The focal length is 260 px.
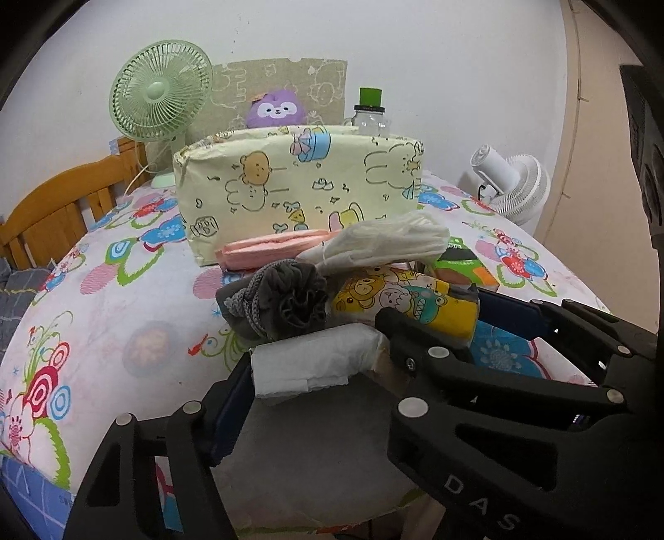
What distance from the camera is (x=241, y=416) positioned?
7.7 cm

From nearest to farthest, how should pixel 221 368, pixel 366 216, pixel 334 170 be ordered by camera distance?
pixel 221 368
pixel 334 170
pixel 366 216

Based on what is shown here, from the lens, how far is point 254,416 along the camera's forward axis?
0.107 m

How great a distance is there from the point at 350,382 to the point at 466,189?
3.100ft

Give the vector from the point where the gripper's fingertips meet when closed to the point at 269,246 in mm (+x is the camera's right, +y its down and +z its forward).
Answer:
(-47, -67, 51)

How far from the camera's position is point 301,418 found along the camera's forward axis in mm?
108

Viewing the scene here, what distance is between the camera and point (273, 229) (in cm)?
18.9

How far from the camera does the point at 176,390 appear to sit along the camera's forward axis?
0.367ft

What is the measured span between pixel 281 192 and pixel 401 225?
9.4 cm

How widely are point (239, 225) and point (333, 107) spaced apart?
1.936 feet

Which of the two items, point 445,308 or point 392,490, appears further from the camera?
point 445,308

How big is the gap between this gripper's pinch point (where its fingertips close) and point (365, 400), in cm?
2.8

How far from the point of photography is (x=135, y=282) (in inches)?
7.07

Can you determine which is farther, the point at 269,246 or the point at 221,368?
the point at 269,246

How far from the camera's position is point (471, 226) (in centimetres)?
28.3

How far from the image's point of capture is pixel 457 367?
0.065m

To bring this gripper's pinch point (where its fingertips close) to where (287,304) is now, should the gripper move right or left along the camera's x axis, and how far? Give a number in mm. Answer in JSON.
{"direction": "left", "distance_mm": 20}

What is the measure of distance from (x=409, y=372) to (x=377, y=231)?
66mm

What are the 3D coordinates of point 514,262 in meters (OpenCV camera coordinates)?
(0.197, -0.030, 0.228)

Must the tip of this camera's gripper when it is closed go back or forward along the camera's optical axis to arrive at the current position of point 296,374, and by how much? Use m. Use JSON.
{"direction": "back", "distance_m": 0.041}

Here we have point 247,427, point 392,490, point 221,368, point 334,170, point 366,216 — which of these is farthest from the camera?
point 366,216

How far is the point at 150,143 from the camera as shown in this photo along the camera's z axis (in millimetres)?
465

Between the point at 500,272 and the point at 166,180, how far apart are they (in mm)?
599

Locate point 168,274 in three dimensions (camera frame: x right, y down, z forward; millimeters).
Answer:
(-146, -14, 190)

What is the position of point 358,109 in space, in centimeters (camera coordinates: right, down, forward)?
(5.5, -41.2, 47.3)

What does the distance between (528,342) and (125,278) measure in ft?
1.131

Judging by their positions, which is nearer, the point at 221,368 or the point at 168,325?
the point at 221,368
